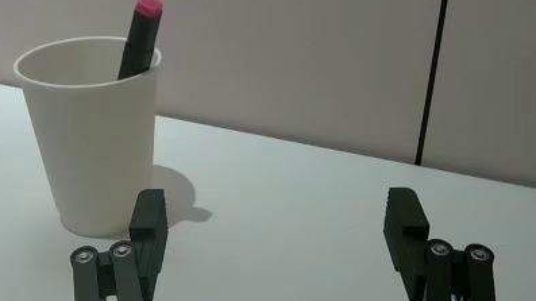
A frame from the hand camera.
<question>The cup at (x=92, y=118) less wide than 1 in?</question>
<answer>No</answer>
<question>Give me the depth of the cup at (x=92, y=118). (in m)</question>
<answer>0.293 m</answer>
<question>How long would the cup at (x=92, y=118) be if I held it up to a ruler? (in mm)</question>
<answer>130 mm</answer>
